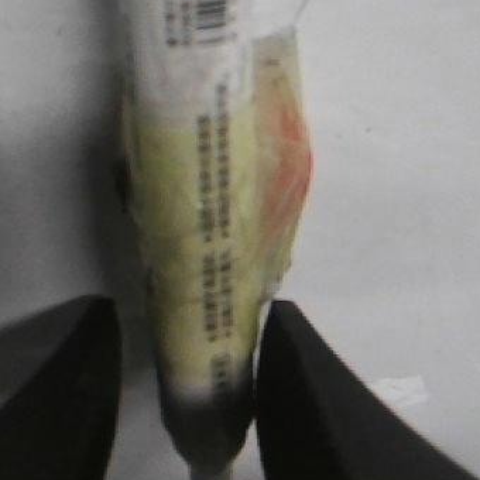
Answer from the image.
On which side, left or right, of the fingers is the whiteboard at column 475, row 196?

Right.

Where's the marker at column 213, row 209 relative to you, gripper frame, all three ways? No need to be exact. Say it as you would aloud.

Right by zero centimetres / up by three centimetres / back by two centimetres.

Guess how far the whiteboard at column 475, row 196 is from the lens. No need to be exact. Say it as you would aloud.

Thirteen centimetres.

